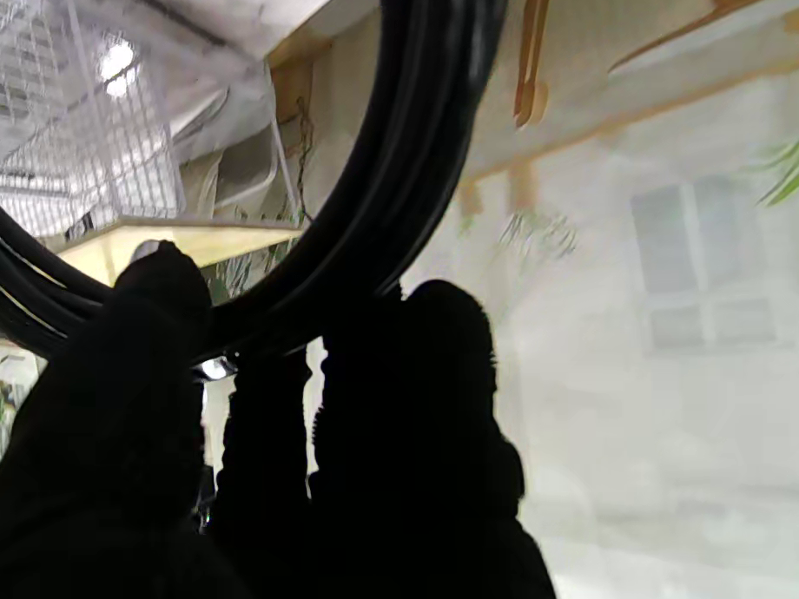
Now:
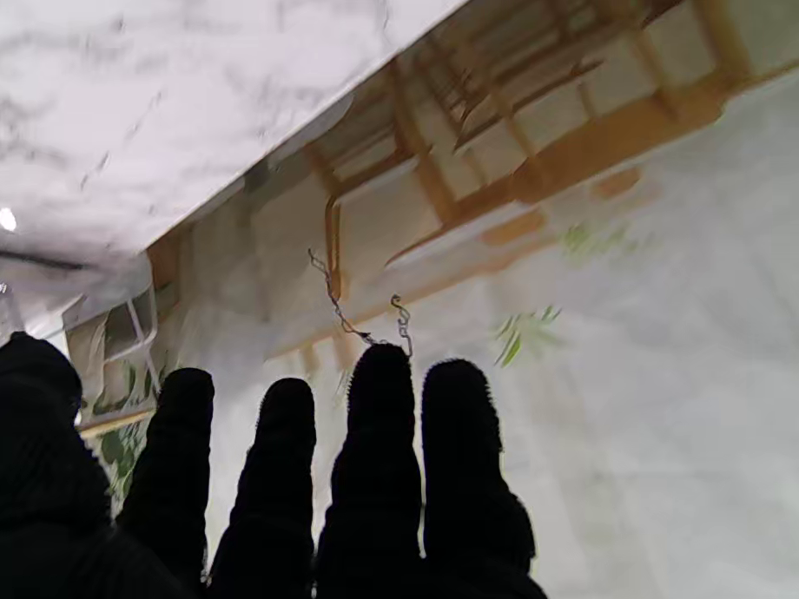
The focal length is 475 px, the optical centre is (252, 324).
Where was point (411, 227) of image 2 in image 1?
[661, 14]
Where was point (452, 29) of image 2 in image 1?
out of view
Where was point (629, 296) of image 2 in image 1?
out of view
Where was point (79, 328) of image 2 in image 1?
[191, 168]
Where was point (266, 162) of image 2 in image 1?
out of view
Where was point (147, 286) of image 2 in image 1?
[270, 118]
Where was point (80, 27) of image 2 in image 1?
out of view
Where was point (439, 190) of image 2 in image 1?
out of view
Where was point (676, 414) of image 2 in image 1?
out of view
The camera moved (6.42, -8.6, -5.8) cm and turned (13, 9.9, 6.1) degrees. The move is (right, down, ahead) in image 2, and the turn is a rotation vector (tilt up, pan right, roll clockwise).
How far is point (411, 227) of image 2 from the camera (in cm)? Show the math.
Same point in image 1: (661, 14)
Lens distortion: too large to triangulate
Depth ≈ 59.7 cm
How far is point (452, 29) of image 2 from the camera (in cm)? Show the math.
Same point in image 1: out of view, so can't triangulate
Depth ≈ 62.0 cm
